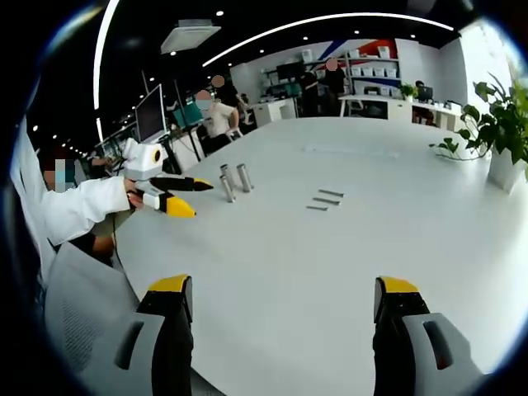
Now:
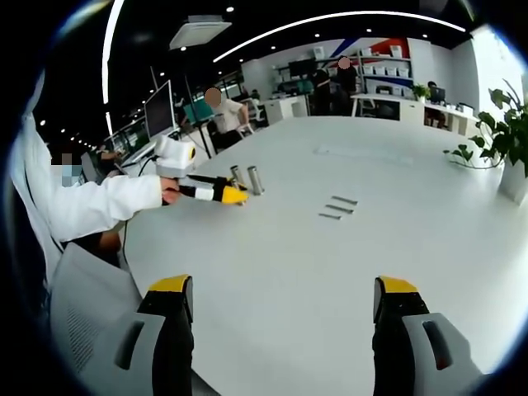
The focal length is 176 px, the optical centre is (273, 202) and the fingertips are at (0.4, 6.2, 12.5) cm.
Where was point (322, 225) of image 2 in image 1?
[309, 218]
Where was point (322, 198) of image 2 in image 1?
[310, 192]
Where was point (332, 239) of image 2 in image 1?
[320, 230]
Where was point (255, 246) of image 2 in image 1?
[245, 239]
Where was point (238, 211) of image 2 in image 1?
[228, 208]
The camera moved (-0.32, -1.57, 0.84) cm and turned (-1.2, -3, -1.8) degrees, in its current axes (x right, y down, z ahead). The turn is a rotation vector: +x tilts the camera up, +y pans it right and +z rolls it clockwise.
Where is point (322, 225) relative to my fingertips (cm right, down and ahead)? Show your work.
Match in image 1: (309, 218)
Lens distortion: small
With the camera's turn undone = (309, 218) rotated by (1.2, 3, 1.8) degrees = (318, 216)
Disparity in y = 216 - 225 = -9 px, too small to triangulate
Estimated depth ≈ 27.6 cm
Right of the camera ≈ 7.8 cm
Down from the camera ≈ 3.8 cm
Offset = (right, down, depth) - fingertips = (7.8, 3.8, 27.6) - (0.4, 6.2, 12.5) = (7.4, -2.4, 15.1) cm
Would closing now pinch that exact spot? no
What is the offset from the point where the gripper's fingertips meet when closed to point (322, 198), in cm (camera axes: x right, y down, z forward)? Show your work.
Match in image 1: (310, 192)
Lens distortion: small
With the camera's turn undone = (310, 192) rotated by (1.2, 3, 1.8) degrees = (320, 189)
Disparity in y = 189 - 198 = -9 px, too small to triangulate
Estimated depth ≈ 33.1 cm
Right of the camera ≈ 9.5 cm
Down from the camera ≈ -0.7 cm
Offset = (right, down, depth) - fingertips = (9.5, -0.7, 33.1) - (0.4, 6.2, 12.5) = (9.1, -6.9, 20.6) cm
Would closing now pinch that exact spot? no
